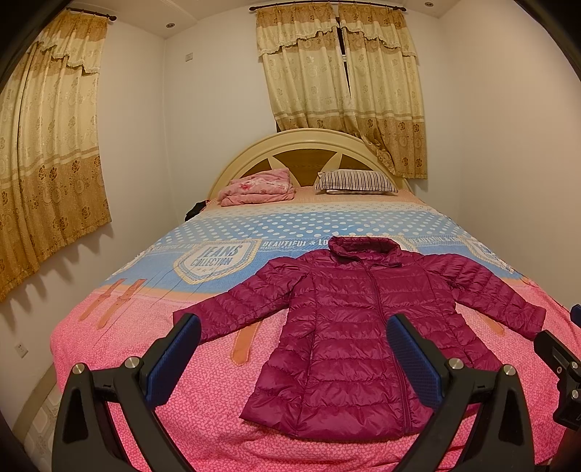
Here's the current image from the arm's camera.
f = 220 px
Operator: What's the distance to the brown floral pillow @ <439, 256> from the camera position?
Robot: Not visible
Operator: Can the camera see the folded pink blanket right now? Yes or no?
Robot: Yes
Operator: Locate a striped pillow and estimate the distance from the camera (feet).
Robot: <358, 181>, 5 ft
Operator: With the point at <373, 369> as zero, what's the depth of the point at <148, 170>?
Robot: Approx. 5 ft
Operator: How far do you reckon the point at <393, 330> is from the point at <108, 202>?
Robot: Approx. 6 ft
